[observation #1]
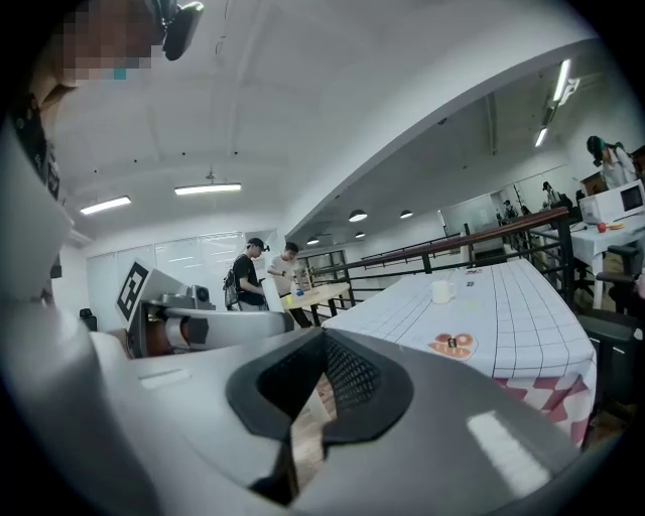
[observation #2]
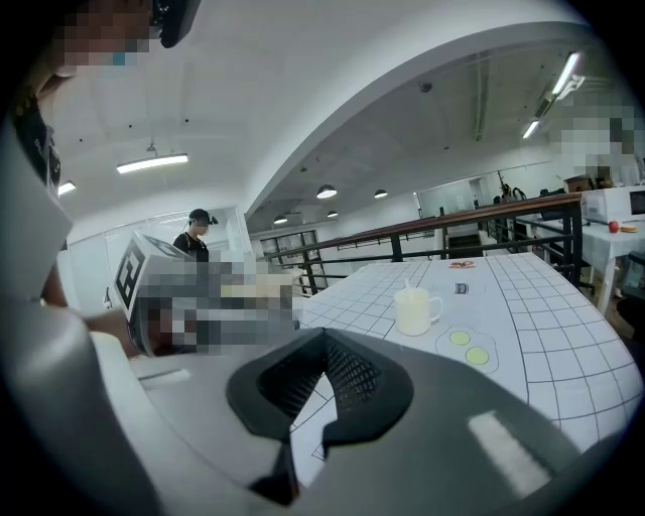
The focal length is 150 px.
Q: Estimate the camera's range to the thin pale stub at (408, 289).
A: 35 centimetres
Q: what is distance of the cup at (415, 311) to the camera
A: 29 centimetres
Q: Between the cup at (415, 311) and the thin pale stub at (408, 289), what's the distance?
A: 7 centimetres
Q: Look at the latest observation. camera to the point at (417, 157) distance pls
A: 432 centimetres
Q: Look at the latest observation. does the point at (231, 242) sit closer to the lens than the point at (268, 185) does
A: no
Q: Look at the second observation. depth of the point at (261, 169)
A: 230 centimetres
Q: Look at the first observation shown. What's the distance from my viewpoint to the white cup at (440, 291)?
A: 55 centimetres
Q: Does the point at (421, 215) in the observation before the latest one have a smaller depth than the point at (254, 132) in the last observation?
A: no
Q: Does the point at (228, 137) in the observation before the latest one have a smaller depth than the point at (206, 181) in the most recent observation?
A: yes
